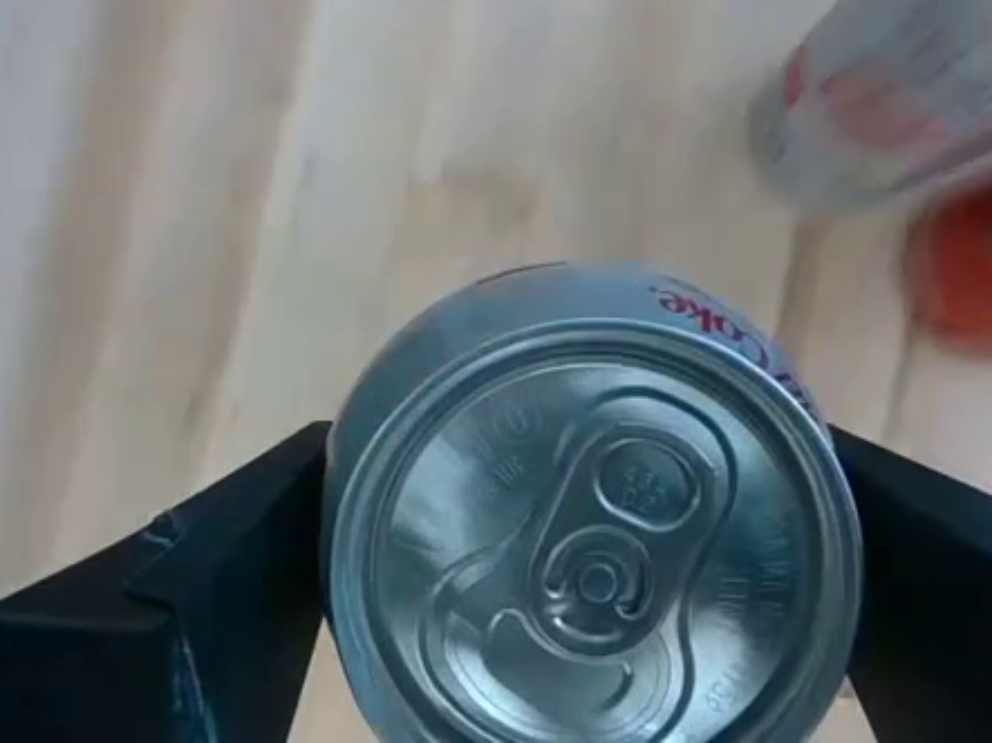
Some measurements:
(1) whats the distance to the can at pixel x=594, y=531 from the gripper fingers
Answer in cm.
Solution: 2.7 cm
